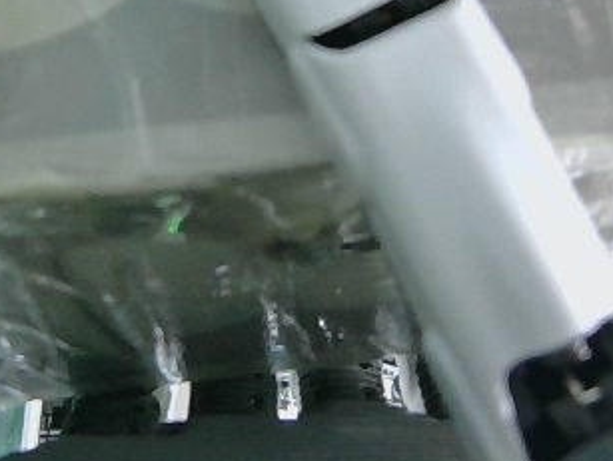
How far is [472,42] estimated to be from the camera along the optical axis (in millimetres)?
156

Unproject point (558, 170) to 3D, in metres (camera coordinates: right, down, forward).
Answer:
(0.040, -0.010, 0.153)

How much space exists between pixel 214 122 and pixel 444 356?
0.059 metres

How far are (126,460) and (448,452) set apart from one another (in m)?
0.071

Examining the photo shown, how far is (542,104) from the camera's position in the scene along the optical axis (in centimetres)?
17.0

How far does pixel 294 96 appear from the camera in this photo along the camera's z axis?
0.172m

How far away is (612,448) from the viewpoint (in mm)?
133

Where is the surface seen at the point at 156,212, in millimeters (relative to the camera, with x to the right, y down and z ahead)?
(-29, -3, 177)

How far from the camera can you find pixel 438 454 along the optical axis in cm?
20.8

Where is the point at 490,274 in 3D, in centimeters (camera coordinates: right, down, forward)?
(2.8, 0.7, 14.5)

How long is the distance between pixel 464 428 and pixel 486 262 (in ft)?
0.090

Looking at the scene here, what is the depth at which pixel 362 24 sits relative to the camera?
158 millimetres

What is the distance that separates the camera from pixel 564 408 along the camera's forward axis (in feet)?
0.458

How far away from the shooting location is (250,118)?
0.170 meters

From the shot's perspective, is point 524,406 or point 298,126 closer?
point 524,406

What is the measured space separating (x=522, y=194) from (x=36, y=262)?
0.336 ft

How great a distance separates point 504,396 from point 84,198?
3.20 inches

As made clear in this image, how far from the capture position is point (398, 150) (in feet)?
0.496

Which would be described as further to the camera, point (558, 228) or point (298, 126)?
point (298, 126)

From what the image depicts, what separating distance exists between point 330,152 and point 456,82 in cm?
2.6
